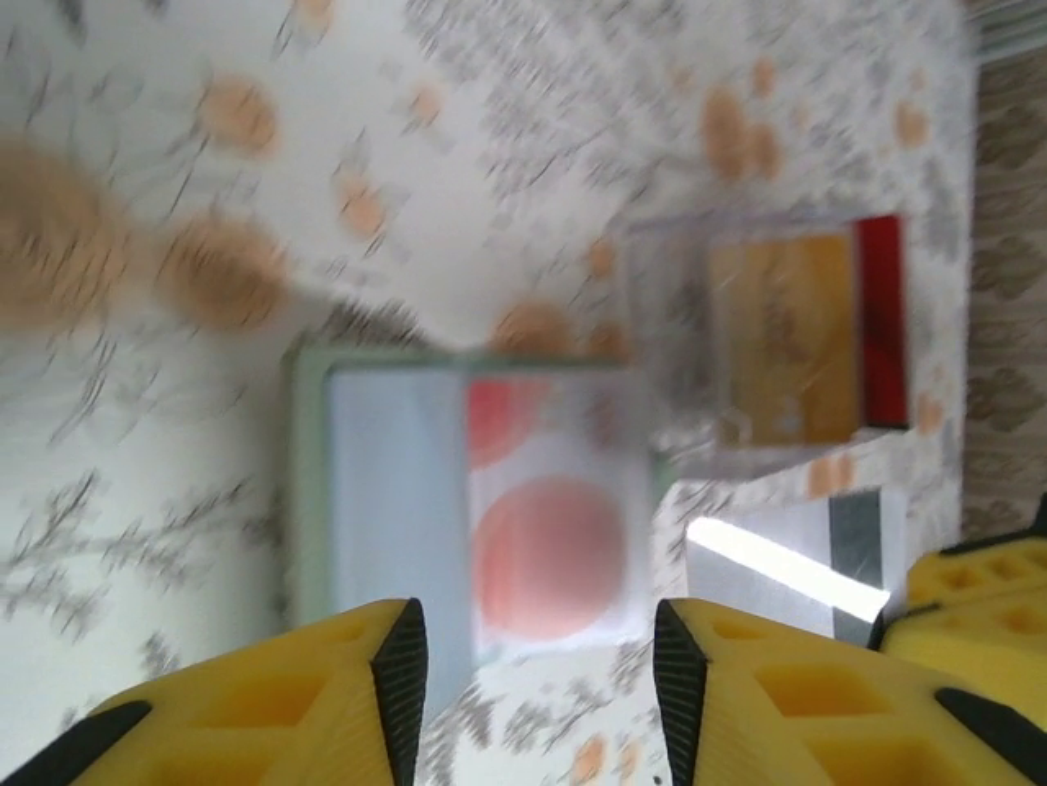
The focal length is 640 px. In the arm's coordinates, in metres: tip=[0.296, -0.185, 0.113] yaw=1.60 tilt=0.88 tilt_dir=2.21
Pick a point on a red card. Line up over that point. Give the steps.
Red card: at (882, 320)
Spot straight below the gripper: (271, 534)
Offset right in the image ≈ 0.218 m
Offset up in the image ≈ 0.064 m
Image right, in the arm's axes = (cos(yaw), sin(yaw)) = (cos(1.60), sin(1.60)) = (-0.029, 1.000)
Image up, in the arm's axes = (-sin(yaw), cos(yaw)) = (-1.000, -0.029)
Move = offset right × image right + offset up × image up = 0.218 × (-0.029, 1.000) + 0.064 × (-1.000, -0.029) = (-0.070, 0.216) m
Goal = tip + move = (0.296, -0.185) + (-0.070, 0.216) = (0.226, 0.031) m
Distance to move = √((-0.070)² + 0.216²) = 0.227 m
Lined up before moving (within 0.02 m)? 0.227 ≥ 0.02, so no
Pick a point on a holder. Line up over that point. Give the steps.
Holder: at (395, 493)
Spot straight below the gripper: (271, 534)
Offset right in the image ≈ 0.025 m
Offset up in the image ≈ 0.009 m
Image right, in the arm's axes = (cos(yaw), sin(yaw)) = (cos(1.60), sin(1.60)) = (-0.029, 1.000)
Image up, in the arm's axes = (-sin(yaw), cos(yaw)) = (-1.000, -0.029)
Move = offset right × image right + offset up × image up = 0.025 × (-0.029, 1.000) + 0.009 × (-1.000, -0.029) = (-0.010, 0.025) m
Goal = tip + move = (0.296, -0.185) + (-0.010, 0.025) = (0.286, -0.160) m
Distance to move = √((-0.010)² + 0.025²) = 0.027 m
Lined up before moving (within 0.02 m)? 0.027 ≥ 0.02, so no
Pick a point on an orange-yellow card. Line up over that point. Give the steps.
Orange-yellow card: at (786, 336)
Spot straight below the gripper: (271, 534)
Offset right in the image ≈ 0.195 m
Offset up in the image ≈ 0.058 m
Image right, in the arm's axes = (cos(yaw), sin(yaw)) = (cos(1.60), sin(1.60)) = (-0.029, 1.000)
Image up, in the arm's axes = (-sin(yaw), cos(yaw)) = (-1.000, -0.029)
Move = offset right × image right + offset up × image up = 0.195 × (-0.029, 1.000) + 0.058 × (-1.000, -0.029) = (-0.064, 0.193) m
Goal = tip + move = (0.296, -0.185) + (-0.064, 0.193) = (0.232, 0.008) m
Distance to move = √((-0.064)² + 0.193²) = 0.203 m
Lined up before moving (within 0.02 m)? 0.203 ≥ 0.02, so no
